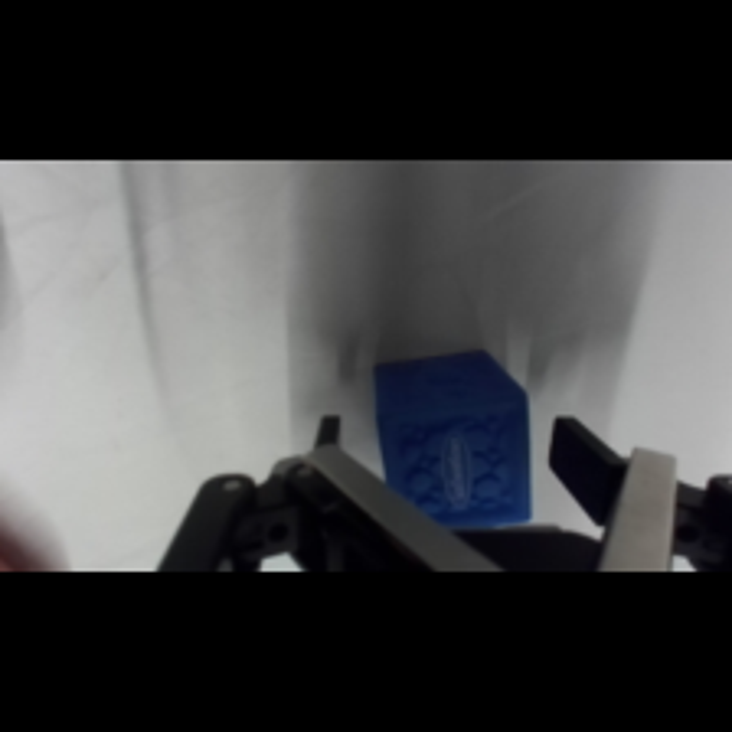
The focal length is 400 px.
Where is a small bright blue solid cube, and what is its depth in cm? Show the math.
Pixel: (452, 429)
Edges: (381, 444), (528, 439)
Apparent span = sqrt((528 - 381)^2 + (444 - 439)^2) = 147 px
Actual span ≈ 5.1 cm
Depth = focal length * actual span / apparent span = 400 * 5.1 / 147 = 13.9 cm
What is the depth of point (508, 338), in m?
0.178
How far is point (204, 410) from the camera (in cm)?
19.1
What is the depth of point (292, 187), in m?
0.161
